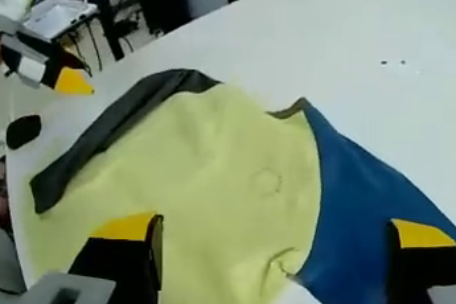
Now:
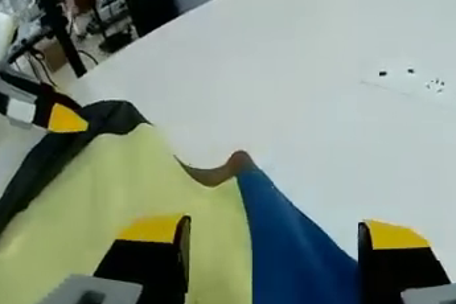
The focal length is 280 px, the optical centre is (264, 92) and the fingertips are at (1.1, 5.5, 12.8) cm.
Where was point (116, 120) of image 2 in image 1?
[192, 82]
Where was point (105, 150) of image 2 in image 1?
[183, 104]
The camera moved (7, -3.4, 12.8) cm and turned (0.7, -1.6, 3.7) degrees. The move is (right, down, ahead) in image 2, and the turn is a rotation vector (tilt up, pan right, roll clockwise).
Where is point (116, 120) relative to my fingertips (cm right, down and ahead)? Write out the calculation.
Match in image 1: (192, 82)
Lens distortion: too large to triangulate
Depth by eye ≈ 29.3 cm
Right of the camera ≈ -17.3 cm
Down from the camera ≈ 3.3 cm
Offset = (right, down, depth) - fingertips = (-17.3, 3.3, 29.3) - (1.1, 5.5, 12.8) = (-18.4, -2.2, 16.5) cm
Between the fingers? no
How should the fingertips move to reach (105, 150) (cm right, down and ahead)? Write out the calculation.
Match in image 1: (183, 104)
Lens distortion: too large to triangulate
Depth by eye ≈ 26.5 cm
Right of the camera ≈ -17.5 cm
Down from the camera ≈ 6.3 cm
Offset = (right, down, depth) - fingertips = (-17.5, 6.3, 26.5) - (1.1, 5.5, 12.8) = (-18.6, 0.8, 13.7) cm
Between the fingers? no
